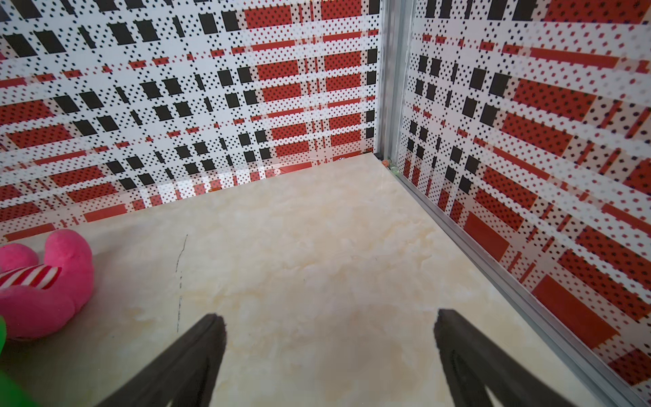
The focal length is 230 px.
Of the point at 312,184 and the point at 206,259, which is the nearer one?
the point at 206,259

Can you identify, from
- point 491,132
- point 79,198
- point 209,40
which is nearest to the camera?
point 491,132

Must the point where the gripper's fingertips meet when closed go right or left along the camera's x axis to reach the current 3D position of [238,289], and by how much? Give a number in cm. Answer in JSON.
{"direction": "left", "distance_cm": 10.9}

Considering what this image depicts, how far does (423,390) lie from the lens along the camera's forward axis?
19.9 cm

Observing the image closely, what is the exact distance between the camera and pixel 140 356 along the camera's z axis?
236 mm

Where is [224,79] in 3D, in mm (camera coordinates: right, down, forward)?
(-169, -190, 382)

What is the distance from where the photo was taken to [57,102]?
1.090ft

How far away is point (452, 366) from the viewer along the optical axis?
85 mm

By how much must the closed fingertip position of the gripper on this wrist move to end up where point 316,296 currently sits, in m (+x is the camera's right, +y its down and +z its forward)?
(-0.010, 0.054, 0.176)

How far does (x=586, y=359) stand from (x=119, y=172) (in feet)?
2.318

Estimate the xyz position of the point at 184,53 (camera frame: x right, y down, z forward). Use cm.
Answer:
(-21.5, -21.1, 34.8)

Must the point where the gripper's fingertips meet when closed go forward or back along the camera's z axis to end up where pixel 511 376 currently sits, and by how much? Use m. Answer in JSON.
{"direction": "back", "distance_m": 0.034}

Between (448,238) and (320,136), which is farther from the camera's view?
(320,136)

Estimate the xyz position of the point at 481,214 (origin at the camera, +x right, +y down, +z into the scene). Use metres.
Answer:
(0.241, 0.018, 0.352)

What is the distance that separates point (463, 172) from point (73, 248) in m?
0.539

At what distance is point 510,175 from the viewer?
0.958 feet

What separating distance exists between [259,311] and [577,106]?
14.83 inches

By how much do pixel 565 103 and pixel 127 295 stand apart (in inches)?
20.98

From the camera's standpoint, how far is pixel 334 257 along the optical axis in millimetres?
312

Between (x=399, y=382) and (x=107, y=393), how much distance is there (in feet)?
0.894

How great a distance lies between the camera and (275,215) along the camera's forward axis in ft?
1.260

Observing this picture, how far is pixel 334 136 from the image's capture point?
493 millimetres

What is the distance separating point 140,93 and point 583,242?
0.606 m

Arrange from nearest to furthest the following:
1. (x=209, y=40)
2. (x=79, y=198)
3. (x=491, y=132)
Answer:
(x=491, y=132) → (x=209, y=40) → (x=79, y=198)

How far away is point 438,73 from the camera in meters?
0.363

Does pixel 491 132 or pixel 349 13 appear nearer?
pixel 491 132

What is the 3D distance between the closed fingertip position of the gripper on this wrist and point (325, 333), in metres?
0.165
